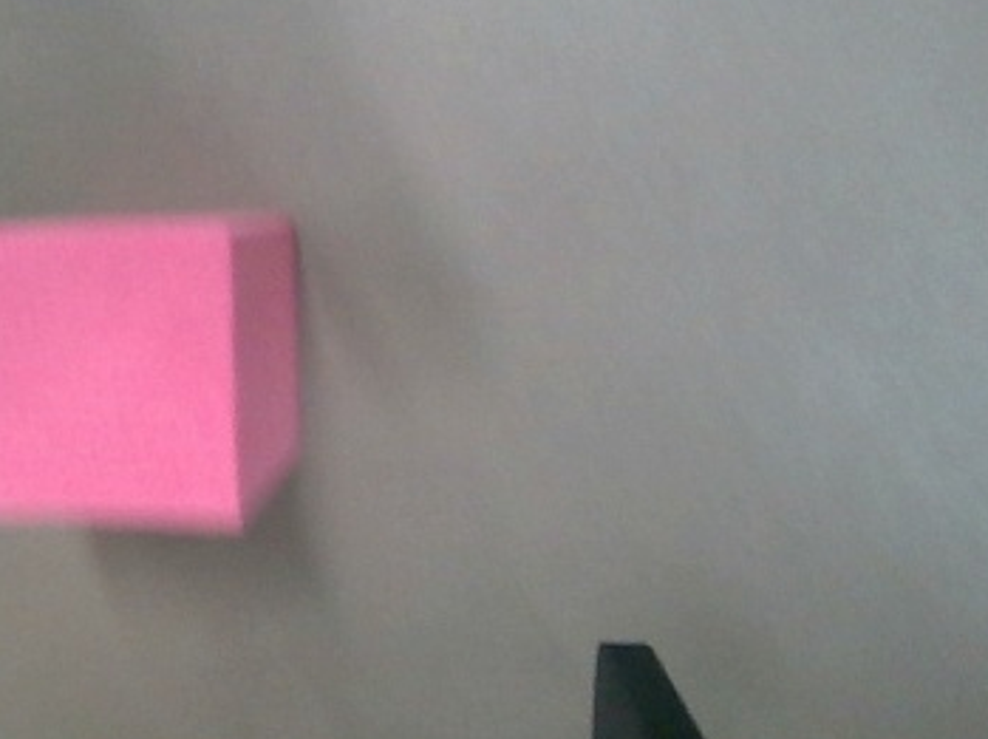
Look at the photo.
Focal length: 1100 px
how much to nudge the hand left or right for the pink block at pixel (x=123, y=344)
a: right by 0.033 m
b: left by 0.033 m
b
From the camera's perspective on the wrist, up or down to point at the pink block at pixel (x=123, y=344)?
a: up
b: down
a
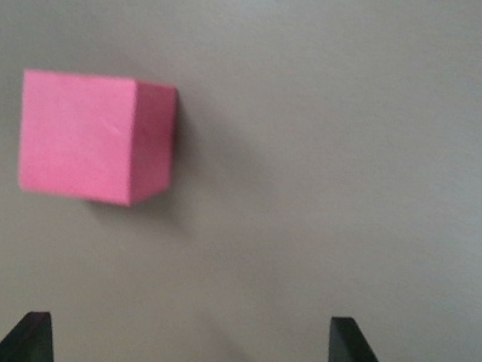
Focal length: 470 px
how much to nudge the hand left or right for the pink cube
a: left by 0.049 m
b: right by 0.049 m
a
From the camera's perspective on the wrist, up or down to point at the pink cube?
a: up
b: down
a
